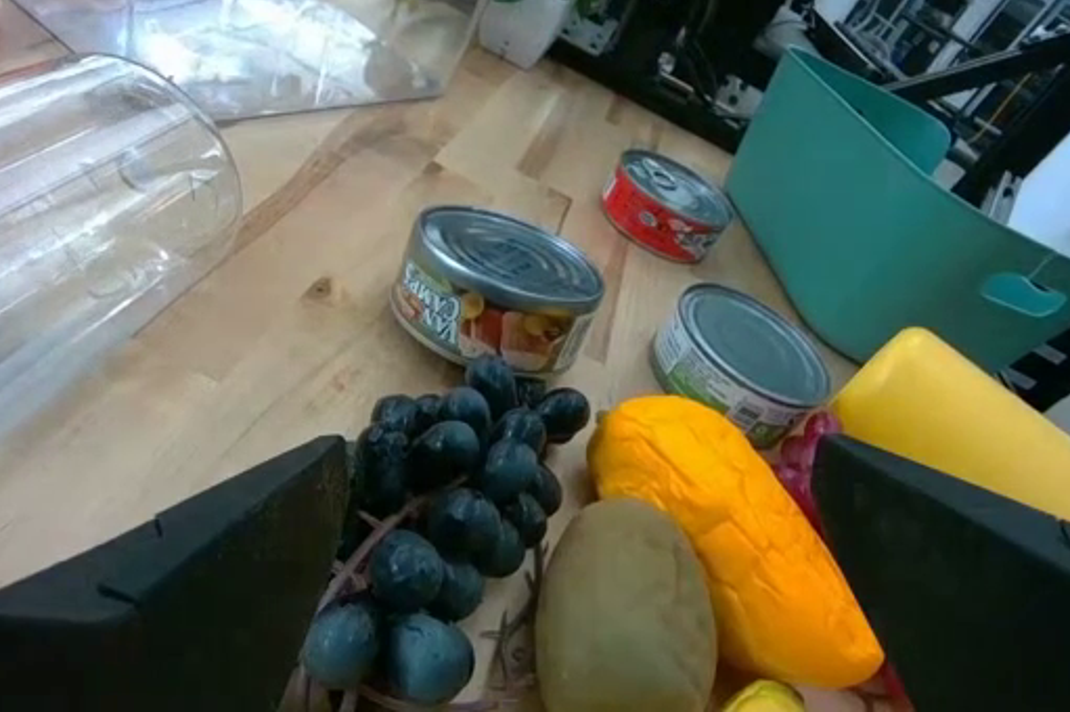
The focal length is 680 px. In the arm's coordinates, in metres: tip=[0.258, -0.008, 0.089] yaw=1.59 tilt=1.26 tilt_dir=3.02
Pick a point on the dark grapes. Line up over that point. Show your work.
Dark grapes: at (457, 493)
Spot straight below the gripper: (442, 651)
Offset right in the picture ≈ 0.000 m
Offset up in the picture ≈ 0.044 m
Picture right, in the arm's axes = (cos(yaw), sin(yaw)) = (cos(1.59), sin(1.59)) = (-0.019, 1.000)
Picture up, in the arm's axes = (-sin(yaw), cos(yaw)) = (-1.000, -0.019)
Move = offset right × picture right + offset up × picture up = 0.000 × (-0.019, 1.000) + 0.044 × (-1.000, -0.019) = (-0.044, -0.001) m
New position = tip + move = (0.258, -0.008) + (-0.044, -0.001) = (0.214, -0.009) m
Distance to move = √((-0.044)² + (-0.001)²) = 0.044 m
Lined up already (within 0.02 m)? 0.044 ≥ 0.02, so no
